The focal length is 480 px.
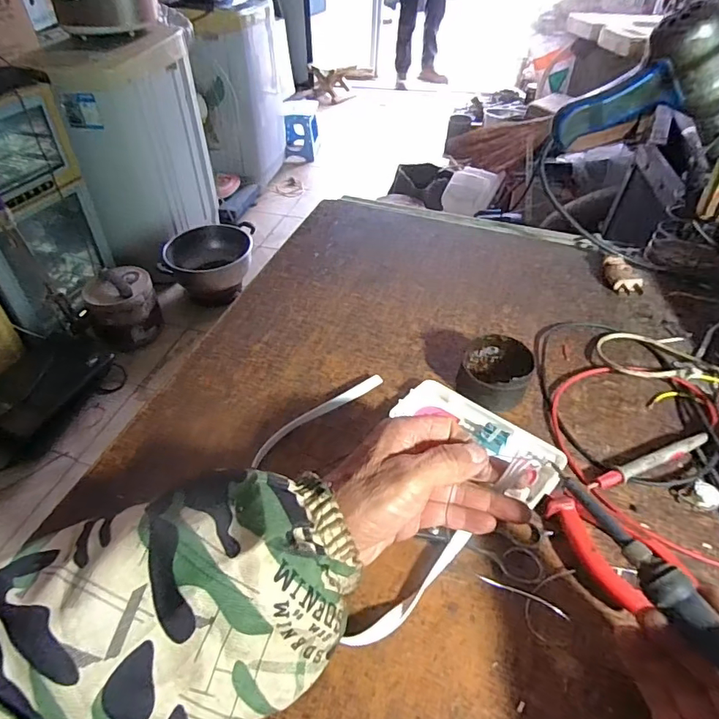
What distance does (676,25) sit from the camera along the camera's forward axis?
1.530 ft

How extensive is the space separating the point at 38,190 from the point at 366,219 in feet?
3.650

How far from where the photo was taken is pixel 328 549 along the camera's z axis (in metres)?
0.280

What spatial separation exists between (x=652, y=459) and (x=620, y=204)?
0.844 meters

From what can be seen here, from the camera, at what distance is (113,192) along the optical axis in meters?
1.460

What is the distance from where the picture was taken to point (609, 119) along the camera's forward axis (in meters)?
0.514

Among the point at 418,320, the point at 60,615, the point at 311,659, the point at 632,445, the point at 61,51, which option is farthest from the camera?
the point at 61,51

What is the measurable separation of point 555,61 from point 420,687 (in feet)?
8.805

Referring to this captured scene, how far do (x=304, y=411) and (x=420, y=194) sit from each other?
1.822 m

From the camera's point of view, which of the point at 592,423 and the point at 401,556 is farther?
the point at 592,423

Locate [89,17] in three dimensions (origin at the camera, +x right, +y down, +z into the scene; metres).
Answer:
(-0.833, -1.054, 1.332)

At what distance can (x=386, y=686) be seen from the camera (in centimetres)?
29.8

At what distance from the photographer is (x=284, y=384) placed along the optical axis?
0.447 meters

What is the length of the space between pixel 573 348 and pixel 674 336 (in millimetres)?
102

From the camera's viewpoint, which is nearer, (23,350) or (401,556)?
(401,556)

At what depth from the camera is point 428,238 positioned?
0.638 meters

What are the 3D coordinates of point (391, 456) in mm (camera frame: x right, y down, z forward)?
(17, 59, 306)

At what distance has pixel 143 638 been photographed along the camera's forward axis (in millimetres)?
241

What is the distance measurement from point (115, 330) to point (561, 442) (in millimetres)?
1424

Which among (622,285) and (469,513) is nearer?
(469,513)

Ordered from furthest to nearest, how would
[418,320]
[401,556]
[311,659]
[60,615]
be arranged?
[418,320], [401,556], [311,659], [60,615]

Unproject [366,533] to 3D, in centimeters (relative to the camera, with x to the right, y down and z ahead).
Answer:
(0.1, 9.9, 28.6)

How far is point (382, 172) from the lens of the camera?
8.140 feet
